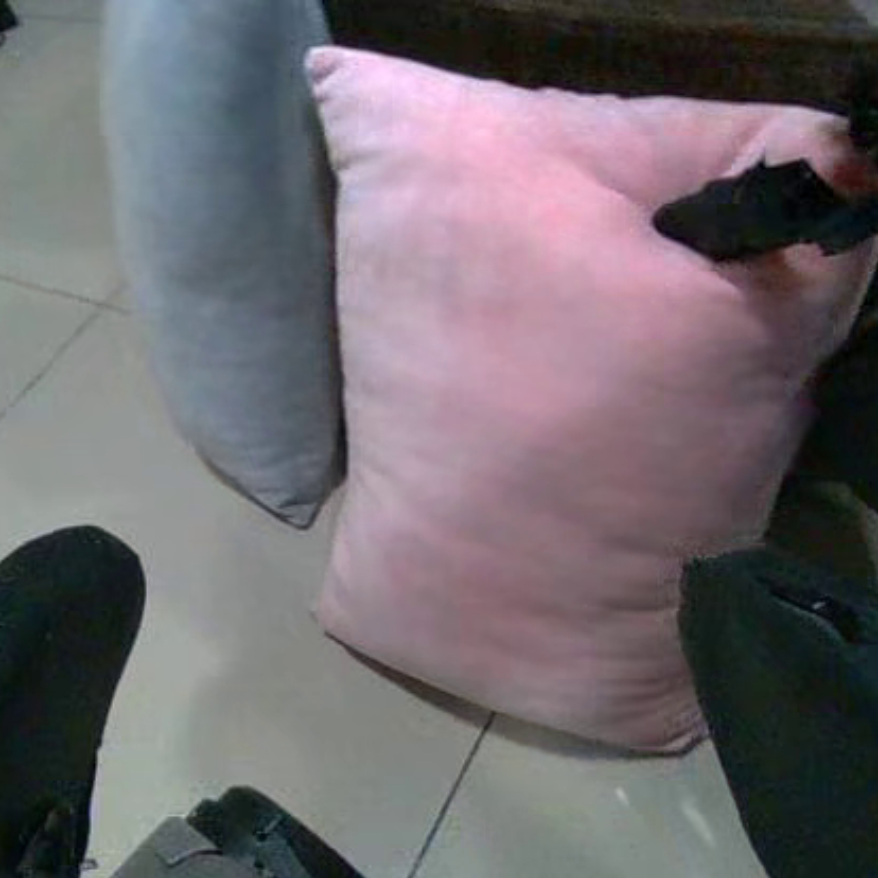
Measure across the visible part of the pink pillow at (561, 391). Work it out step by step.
Real size ≈ 33.8 cm
Endpoints: (519, 716), (600, 96)
Size in pixels = √((600 − 519)² + (716 − 96)²) = 625 px
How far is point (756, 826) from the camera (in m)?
0.09
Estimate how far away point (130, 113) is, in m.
0.55
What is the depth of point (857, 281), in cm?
34.6
